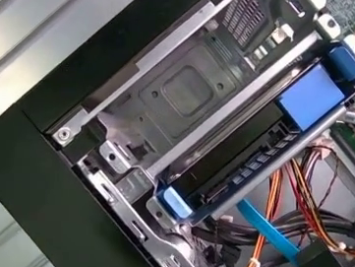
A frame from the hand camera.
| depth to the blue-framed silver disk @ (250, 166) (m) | 0.194 |
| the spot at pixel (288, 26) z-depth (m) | 0.221 |
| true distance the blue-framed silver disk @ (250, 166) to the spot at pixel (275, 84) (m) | 0.042 |
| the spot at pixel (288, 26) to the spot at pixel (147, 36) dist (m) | 0.092 |
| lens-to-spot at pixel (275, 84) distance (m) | 0.196 |
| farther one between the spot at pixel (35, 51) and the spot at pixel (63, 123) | spot at pixel (35, 51) |
